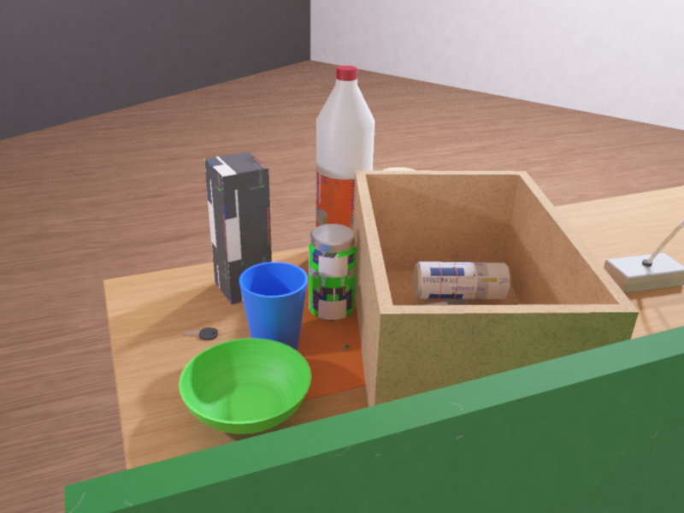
- How far is the bowl at (244, 385) from me, looking through this camera? A rough figure will do.
- About 774 mm.
- how far away is the cup at (274, 310) from the camera in this shot
A rough figure will do.
- About 776 mm.
- Estimate the depth separation of the key at (203, 333) relative to the point at (619, 331). A rough figure will do.
- About 218 mm.
- Estimate depth: the jar at (332, 272). A rough figure will do.
- About 859 mm.
- What's the distance to the point at (365, 375) from the camera position? A rough figure will do.
- About 789 mm.
- Please determine whether the point at (616, 219) is closer to the camera than the point at (564, 257). Return a boolean.
- False
- Is the point at (150, 200) set back farther from the camera than the point at (335, 91)? Return a boolean.
- True
- how far the bowl at (244, 385) from the cup at (274, 310)
A rough figure will do.
- About 97 mm.
